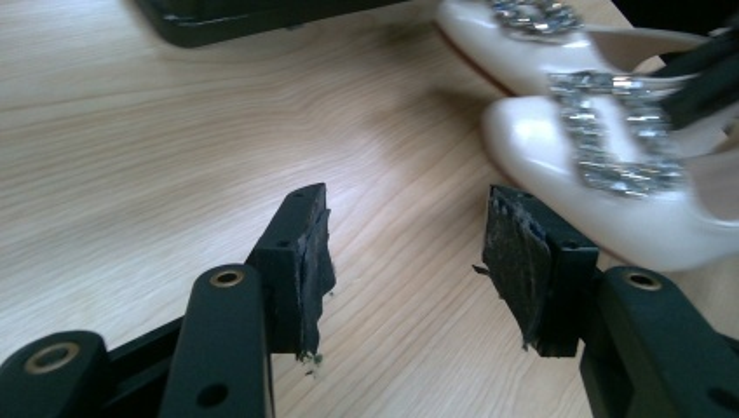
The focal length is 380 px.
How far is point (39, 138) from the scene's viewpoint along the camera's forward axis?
133 millimetres

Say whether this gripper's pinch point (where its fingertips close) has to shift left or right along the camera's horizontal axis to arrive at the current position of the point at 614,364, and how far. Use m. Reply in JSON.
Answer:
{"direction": "right", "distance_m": 0.035}

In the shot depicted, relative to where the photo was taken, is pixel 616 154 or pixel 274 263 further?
pixel 616 154

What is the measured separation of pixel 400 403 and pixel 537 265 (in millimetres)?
98

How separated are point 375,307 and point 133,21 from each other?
0.167 m

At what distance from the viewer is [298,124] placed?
7.23 inches

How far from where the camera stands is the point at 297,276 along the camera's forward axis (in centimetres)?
7.6

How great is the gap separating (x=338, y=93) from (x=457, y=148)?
77 mm

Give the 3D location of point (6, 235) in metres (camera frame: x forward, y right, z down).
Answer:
(0.118, -0.115, 0.008)

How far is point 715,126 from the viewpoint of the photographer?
7.18 inches

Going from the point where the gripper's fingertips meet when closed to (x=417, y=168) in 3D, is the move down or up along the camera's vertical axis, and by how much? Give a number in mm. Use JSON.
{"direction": "up", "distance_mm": 24}

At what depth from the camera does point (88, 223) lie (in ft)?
0.423

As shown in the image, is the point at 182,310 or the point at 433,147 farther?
the point at 433,147

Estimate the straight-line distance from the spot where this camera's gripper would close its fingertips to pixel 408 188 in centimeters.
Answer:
8.6

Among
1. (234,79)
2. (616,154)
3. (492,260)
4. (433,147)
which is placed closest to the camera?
(492,260)

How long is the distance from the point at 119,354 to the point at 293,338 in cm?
3.1

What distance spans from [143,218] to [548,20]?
0.202 meters

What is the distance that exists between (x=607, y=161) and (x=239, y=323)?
0.157 m

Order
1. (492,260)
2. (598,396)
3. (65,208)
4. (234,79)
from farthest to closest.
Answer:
1. (234,79)
2. (65,208)
3. (492,260)
4. (598,396)

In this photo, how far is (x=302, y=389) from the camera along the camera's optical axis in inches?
5.37

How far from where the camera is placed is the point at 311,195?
10.1cm

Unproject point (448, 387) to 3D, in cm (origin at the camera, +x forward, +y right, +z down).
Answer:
(16.0, 3.4, 7.6)

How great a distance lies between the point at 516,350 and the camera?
0.601ft

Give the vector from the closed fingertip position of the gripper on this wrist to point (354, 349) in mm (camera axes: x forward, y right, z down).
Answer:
(39, -16, 54)

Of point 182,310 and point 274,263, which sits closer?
point 274,263

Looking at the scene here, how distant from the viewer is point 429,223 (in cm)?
19.3

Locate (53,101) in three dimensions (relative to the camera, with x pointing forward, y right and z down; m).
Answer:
(0.140, -0.118, -0.040)
